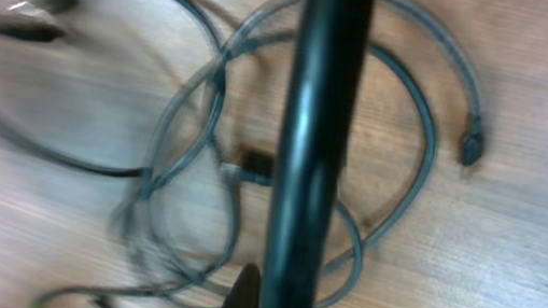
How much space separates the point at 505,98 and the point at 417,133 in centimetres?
4.1

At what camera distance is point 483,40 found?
152 mm

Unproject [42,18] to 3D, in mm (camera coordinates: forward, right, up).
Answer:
(199, -134, 79)

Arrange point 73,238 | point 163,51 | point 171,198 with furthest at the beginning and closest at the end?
point 73,238 → point 171,198 → point 163,51

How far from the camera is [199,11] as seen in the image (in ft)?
0.578

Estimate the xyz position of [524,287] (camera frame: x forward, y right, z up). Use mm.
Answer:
(207, 149, -79)

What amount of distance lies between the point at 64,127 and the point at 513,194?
0.276 meters

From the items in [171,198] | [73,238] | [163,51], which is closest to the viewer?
[163,51]

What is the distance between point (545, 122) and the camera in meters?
0.162

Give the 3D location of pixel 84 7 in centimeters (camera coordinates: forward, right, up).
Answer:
(19.0, -10.4, 8.1)

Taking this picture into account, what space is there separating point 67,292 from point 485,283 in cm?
35.5

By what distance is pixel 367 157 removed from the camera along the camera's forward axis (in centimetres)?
19.2

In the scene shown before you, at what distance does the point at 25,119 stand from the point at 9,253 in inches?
6.56

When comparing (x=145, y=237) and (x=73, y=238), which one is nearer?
(x=145, y=237)

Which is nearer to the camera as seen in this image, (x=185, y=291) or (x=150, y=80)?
(x=150, y=80)

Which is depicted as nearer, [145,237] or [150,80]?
[150,80]

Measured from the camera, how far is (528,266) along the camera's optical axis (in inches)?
7.86

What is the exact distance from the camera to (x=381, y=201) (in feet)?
0.667

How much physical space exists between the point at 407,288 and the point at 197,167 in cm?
15.8

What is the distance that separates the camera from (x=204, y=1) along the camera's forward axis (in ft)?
0.568

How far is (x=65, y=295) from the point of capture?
33.8cm

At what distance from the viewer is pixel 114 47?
19.7 centimetres

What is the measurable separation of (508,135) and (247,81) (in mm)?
133
